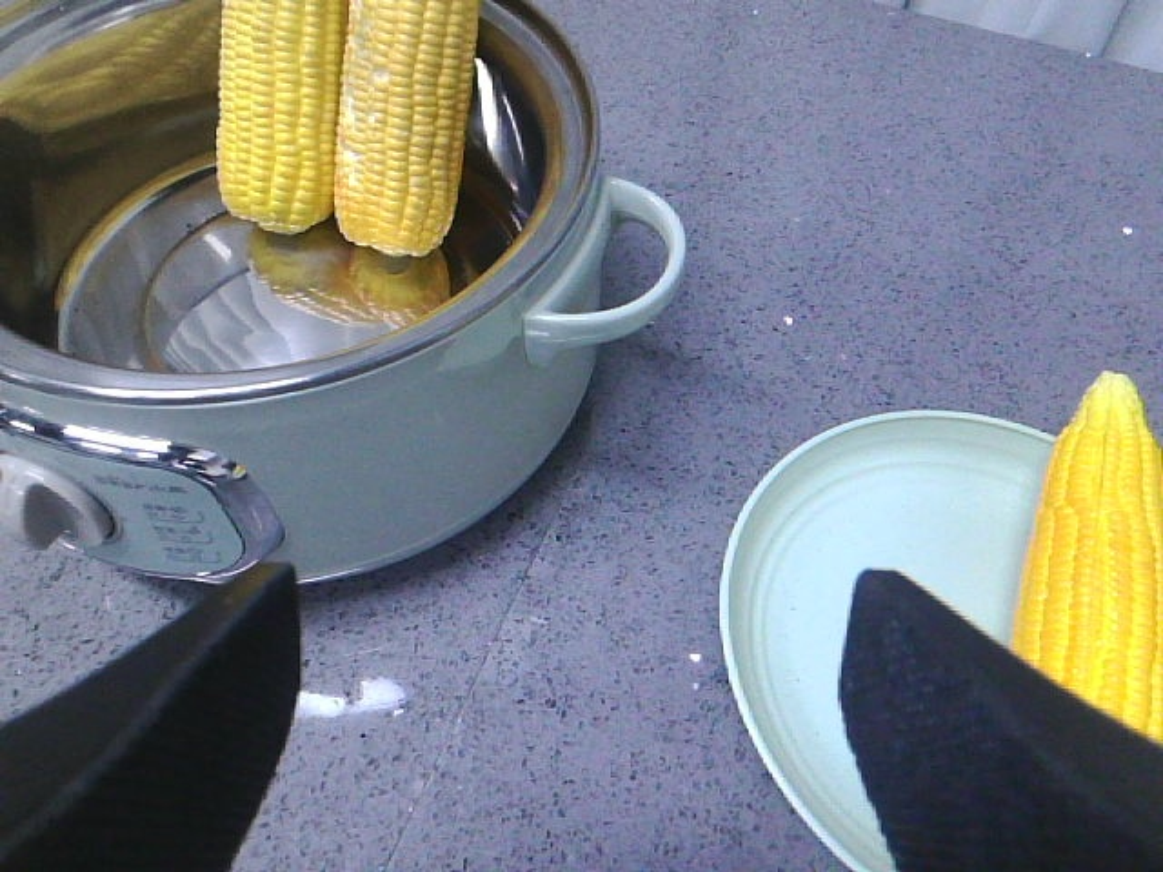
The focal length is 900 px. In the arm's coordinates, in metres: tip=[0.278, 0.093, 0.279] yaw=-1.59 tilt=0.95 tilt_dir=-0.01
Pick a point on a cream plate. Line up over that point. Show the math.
Cream plate: pixel (927, 495)
Where the gripper would land: (568, 854)
Gap right in the picture ≈ 0.146 m
Gap up in the picture ≈ 0.135 m
Picture right, in the arm's axes = (cos(yaw), sin(yaw)) = (cos(-1.59), sin(-1.59)) = (-0.019, -1.000)
Picture up, in the arm's axes = (-sin(yaw), cos(yaw)) = (1.000, -0.019)
Move = gap right × picture right + gap up × picture up = 0.146 × (-0.019, -1.000) + 0.135 × (1.000, -0.019) = (0.132, -0.149) m
New position = tip + move = (0.278, 0.093) + (0.132, -0.149) = (0.410, -0.056) m
Length of the move = √(0.132² + (-0.149)²) = 0.199 m
Lined up to begin with (within 0.02 m)? 0.199 ≥ 0.02, so no
